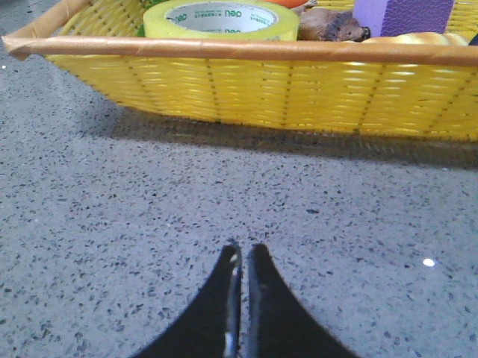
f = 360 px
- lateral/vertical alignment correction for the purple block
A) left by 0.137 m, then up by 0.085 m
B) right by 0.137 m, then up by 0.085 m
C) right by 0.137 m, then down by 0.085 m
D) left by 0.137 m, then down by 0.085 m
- B)
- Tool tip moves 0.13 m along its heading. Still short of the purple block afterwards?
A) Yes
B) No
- A)
